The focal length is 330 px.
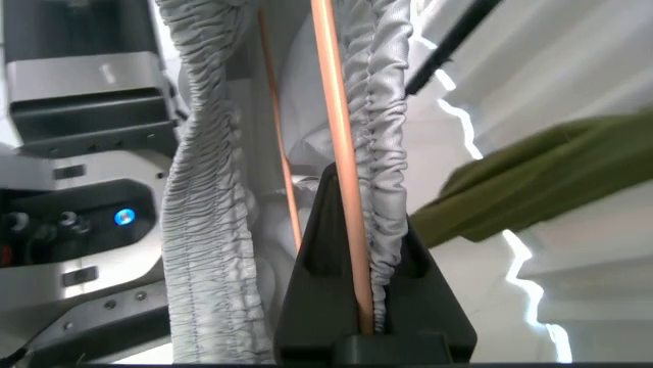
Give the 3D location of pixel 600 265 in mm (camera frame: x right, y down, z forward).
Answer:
(931, 278, 1102)

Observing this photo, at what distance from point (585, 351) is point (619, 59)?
1.007 metres

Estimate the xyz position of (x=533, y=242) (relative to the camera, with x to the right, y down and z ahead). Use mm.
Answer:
(830, 238, 1309)

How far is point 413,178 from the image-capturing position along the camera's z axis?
1.359m

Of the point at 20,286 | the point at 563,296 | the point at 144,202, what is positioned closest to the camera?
the point at 20,286

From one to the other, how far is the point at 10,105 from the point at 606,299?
5.109 ft

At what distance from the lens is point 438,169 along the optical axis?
1.424 metres

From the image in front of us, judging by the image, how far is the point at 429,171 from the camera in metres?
1.404

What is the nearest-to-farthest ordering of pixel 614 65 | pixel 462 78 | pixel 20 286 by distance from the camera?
1. pixel 20 286
2. pixel 614 65
3. pixel 462 78

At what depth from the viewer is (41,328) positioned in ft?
0.947

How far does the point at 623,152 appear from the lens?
0.449 metres

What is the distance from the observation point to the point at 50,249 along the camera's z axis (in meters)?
0.305

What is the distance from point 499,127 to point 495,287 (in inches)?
25.96

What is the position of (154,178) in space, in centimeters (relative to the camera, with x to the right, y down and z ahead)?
(-18.1, -0.5, 34.5)

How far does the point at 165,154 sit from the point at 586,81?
1286 mm

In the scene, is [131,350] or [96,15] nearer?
[131,350]

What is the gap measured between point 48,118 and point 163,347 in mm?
264

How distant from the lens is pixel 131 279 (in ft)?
1.006

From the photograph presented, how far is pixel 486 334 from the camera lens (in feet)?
3.966

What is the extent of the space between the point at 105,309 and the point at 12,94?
9.36 inches

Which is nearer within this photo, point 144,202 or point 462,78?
point 144,202

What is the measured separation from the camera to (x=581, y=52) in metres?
1.077

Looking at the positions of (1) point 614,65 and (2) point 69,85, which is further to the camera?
(1) point 614,65
